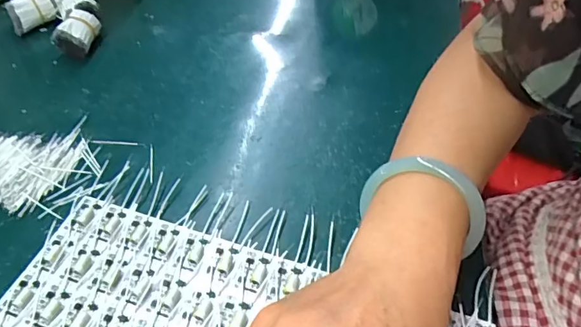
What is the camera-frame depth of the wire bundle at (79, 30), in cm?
48.3
